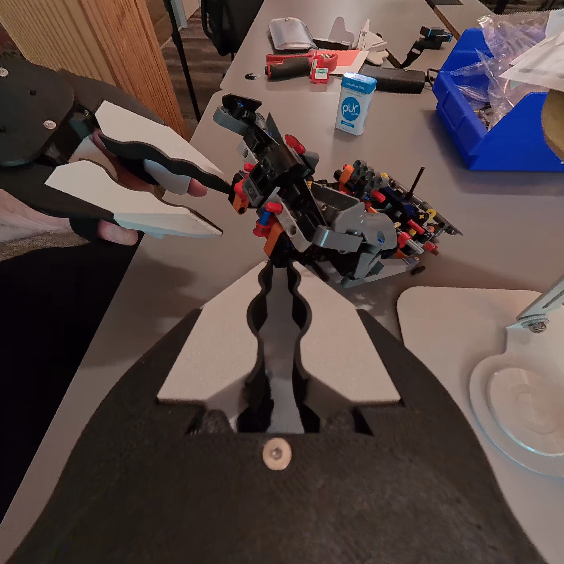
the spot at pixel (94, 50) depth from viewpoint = 40.5 cm
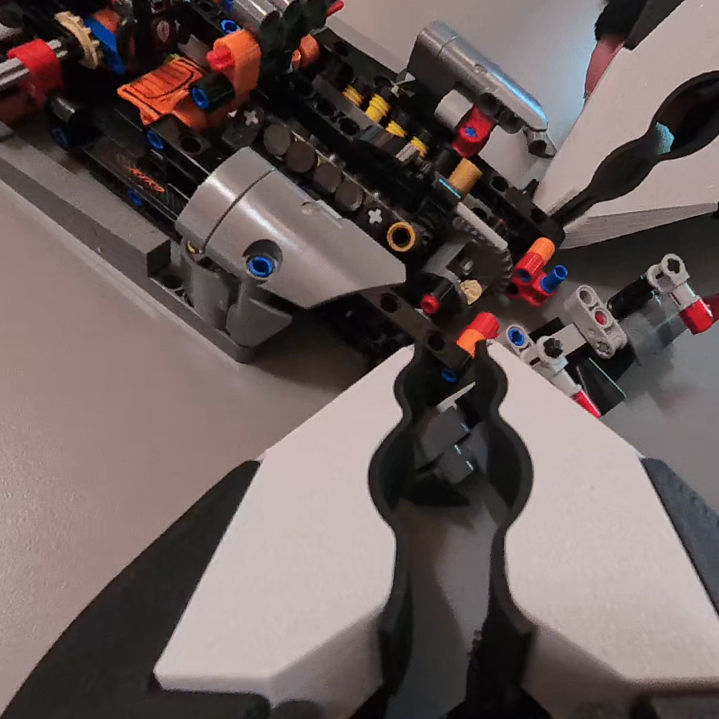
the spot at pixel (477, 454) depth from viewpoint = 14.3 cm
